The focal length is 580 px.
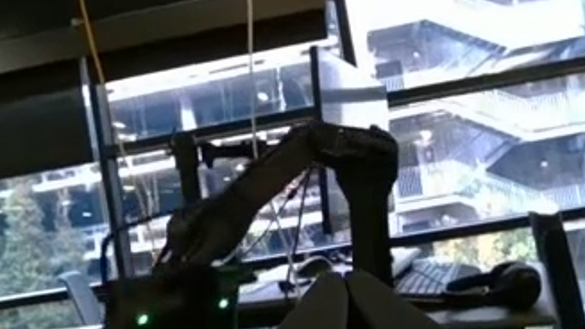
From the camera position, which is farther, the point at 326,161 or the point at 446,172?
the point at 446,172

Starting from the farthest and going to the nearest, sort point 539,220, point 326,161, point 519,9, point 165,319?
point 519,9
point 539,220
point 326,161
point 165,319

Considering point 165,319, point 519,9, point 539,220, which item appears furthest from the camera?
point 519,9

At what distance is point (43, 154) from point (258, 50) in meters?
1.414

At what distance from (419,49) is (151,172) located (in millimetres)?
1682

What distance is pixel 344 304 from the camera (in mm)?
88

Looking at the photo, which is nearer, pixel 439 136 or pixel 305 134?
pixel 305 134

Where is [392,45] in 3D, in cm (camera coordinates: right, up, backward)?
(56.0, 66.1, -328.1)

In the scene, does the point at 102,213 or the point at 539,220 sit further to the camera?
the point at 102,213

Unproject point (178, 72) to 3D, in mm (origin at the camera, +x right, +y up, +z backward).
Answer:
(-661, 528, -3365)

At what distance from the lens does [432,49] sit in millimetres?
3263

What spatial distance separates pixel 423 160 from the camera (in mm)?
3269

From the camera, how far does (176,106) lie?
11.064 feet

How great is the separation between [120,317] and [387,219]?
347 mm

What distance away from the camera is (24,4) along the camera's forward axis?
11.102 ft

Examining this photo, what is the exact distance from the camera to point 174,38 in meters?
3.355

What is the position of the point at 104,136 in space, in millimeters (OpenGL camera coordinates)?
(-1102, 159, -3394)

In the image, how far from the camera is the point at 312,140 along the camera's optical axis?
68.2cm

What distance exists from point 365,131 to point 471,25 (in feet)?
9.111

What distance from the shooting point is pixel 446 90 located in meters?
3.255

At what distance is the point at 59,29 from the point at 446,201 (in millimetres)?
2419

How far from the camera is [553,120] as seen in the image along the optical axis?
10.576ft

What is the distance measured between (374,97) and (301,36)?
1.690 metres
